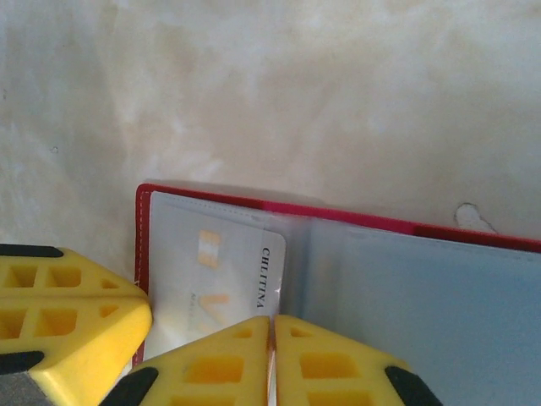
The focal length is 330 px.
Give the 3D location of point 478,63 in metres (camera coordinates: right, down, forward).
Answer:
(0.045, -0.031, 0.072)

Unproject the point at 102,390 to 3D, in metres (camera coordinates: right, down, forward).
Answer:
(-0.054, 0.059, 0.106)

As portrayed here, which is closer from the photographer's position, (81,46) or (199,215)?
(199,215)

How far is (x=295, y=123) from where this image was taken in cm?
9.5

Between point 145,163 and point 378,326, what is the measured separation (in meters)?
0.10

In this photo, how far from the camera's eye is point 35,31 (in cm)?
16.1

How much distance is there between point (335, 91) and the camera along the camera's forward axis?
8.8 centimetres

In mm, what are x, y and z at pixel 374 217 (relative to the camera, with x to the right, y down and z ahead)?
(27, 3, 86)

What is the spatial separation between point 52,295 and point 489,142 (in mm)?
127

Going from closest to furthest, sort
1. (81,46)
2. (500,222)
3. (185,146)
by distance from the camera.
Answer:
(500,222)
(185,146)
(81,46)

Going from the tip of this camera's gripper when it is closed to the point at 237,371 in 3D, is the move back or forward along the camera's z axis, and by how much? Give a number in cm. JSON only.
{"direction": "back", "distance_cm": 2.2}

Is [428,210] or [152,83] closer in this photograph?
[428,210]

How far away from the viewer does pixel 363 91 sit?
3.33 inches

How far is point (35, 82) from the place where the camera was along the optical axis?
0.17 metres

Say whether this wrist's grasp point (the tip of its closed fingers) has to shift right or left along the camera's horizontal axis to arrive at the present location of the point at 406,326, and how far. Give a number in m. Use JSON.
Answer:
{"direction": "right", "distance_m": 0.034}

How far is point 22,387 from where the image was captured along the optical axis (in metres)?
0.09

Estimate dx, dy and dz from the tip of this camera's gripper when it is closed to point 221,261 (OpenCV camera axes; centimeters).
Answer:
(-1.7, -1.8, 1.4)

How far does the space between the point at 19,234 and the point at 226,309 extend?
6.26 inches

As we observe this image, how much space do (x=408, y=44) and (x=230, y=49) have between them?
53 mm

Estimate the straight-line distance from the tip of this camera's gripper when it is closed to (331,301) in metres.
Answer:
0.02

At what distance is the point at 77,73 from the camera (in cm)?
14.7

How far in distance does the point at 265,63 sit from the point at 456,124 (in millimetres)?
55

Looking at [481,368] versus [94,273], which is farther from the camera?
[94,273]

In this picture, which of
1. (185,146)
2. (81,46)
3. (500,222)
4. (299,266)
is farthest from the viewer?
(81,46)

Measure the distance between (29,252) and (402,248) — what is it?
0.397 feet

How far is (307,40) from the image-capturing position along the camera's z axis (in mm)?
91

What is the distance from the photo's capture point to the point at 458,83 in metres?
0.07
